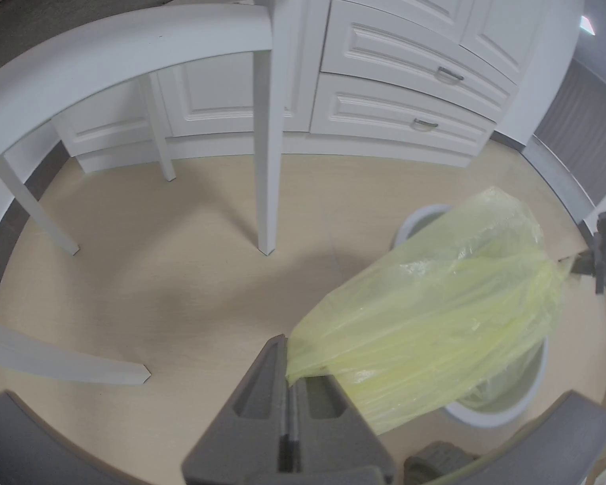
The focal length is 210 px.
[request] So is point <265, 57> further from the camera than 30 centimeters, would you say? (Y/N)
[reply] N
[request] depth of point <117, 297>
Reply in plain English.
[reply] Maybe 30.6 centimeters.
[request] Which object lies further away from the lens, point <430, 113> or point <138, 188>? Reply in plain English.
[reply] Point <430, 113> is more distant.
[request] How far is point <182, 199> to point <117, 297>? Reply in plain English.
[reply] That's roughly 28.0 centimeters.
